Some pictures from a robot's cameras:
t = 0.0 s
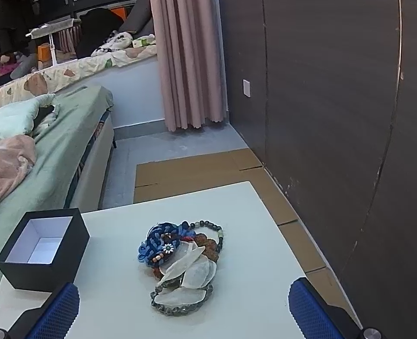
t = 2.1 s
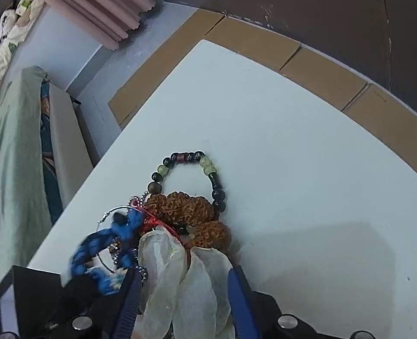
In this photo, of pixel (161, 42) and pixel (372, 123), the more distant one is pixel (161, 42).
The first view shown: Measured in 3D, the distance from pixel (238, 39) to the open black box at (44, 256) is 147 cm.
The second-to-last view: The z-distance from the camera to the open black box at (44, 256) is 35 cm.
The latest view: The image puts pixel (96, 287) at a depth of 13 cm.
